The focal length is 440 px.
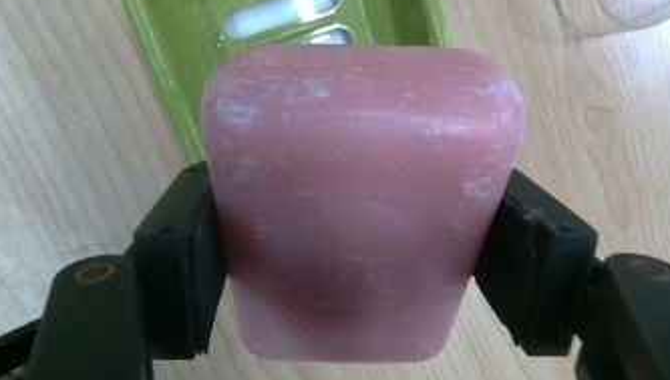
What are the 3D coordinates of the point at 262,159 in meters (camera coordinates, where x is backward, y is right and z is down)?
(-0.064, -0.011, -0.004)

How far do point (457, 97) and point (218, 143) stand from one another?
36 mm

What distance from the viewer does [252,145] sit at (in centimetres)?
6.3

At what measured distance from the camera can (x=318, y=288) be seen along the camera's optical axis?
0.077 m

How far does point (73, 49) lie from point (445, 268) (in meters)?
0.149

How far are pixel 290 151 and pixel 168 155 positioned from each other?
0.117m

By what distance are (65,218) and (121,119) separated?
0.044 m

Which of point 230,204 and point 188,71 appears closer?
point 230,204

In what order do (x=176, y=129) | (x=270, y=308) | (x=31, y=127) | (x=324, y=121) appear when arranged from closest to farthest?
(x=324, y=121) < (x=270, y=308) < (x=176, y=129) < (x=31, y=127)

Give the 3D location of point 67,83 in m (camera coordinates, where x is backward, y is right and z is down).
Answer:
(-0.153, -0.097, -0.039)

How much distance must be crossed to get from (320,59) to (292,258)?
3.2 cm

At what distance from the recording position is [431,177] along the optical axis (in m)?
0.065

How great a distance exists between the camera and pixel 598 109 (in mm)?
195

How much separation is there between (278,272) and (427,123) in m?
0.036

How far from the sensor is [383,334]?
8.7cm

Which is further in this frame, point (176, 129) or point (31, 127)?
point (31, 127)

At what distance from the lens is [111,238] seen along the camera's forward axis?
16.6cm

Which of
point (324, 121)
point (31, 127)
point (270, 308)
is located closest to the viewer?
point (324, 121)

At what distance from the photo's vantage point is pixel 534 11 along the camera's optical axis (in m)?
0.182

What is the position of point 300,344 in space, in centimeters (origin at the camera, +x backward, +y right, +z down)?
(-9.1, -0.7, 3.2)

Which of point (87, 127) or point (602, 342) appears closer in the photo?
point (602, 342)

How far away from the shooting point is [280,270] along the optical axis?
2.95 inches

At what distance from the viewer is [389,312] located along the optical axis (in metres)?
0.082
